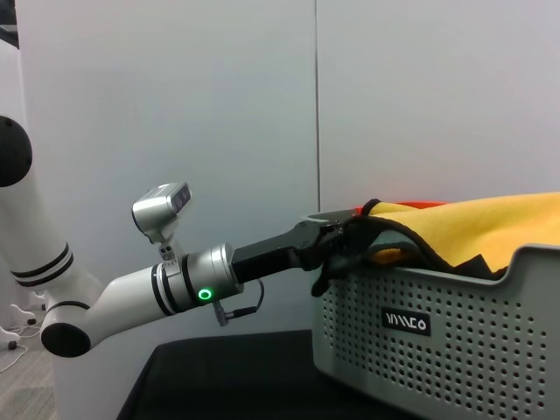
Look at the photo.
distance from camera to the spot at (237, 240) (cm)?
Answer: 78.3 cm
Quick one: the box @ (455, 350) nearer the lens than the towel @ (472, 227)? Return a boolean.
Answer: True
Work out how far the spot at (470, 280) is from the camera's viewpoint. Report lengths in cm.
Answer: 47.2 cm
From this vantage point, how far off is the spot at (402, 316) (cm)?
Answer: 53.6 cm
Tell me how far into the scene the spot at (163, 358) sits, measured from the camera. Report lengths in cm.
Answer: 73.3 cm
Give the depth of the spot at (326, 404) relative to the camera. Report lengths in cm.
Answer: 60.5 cm
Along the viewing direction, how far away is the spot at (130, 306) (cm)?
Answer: 55.4 cm
